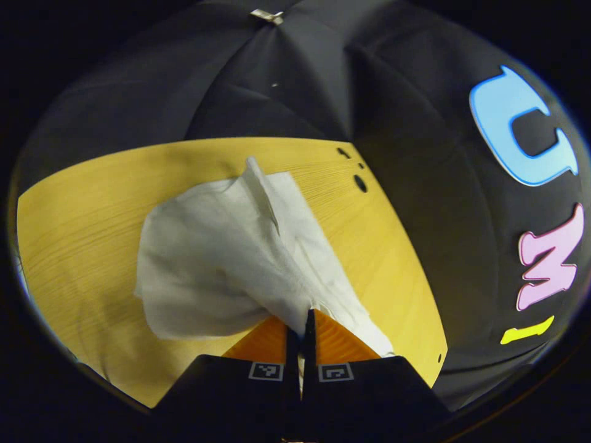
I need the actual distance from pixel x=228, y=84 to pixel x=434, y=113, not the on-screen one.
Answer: 52.1 cm.
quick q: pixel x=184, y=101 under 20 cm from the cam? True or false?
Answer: False.
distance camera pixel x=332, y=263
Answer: 27.5 cm.
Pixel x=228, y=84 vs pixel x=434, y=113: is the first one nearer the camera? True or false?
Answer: False.
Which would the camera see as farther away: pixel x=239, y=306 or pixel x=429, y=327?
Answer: Pixel x=429, y=327.
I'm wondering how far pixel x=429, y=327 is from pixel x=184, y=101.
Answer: 99.0 cm.
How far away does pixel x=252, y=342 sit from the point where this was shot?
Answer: 8.1 cm.
